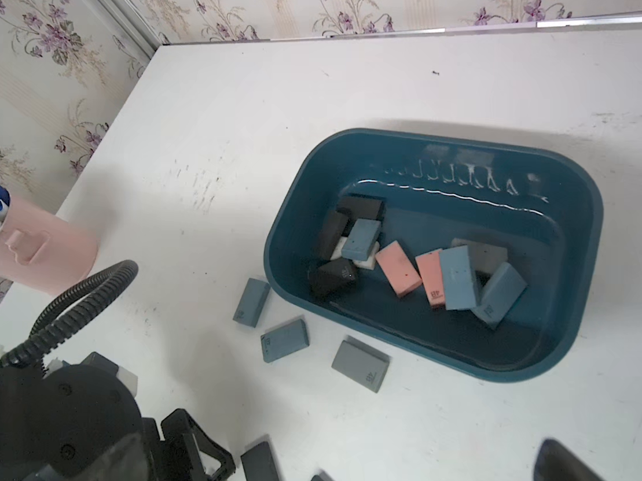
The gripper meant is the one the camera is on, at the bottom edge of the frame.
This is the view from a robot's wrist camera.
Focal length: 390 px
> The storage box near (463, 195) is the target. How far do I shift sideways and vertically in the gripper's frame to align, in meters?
Go 0.119 m to the right and 0.038 m down.
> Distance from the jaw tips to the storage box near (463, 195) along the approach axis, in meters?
I'd say 0.279 m.
